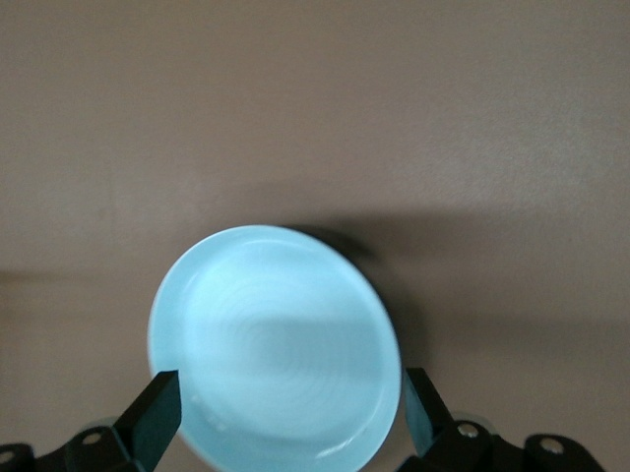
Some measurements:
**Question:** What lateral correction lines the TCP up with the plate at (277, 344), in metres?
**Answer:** My estimate is 0.017 m to the left.

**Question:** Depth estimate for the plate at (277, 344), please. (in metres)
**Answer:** 0.276 m, roughly.

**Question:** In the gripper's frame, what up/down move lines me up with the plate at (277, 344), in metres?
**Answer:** Go 0.031 m down.

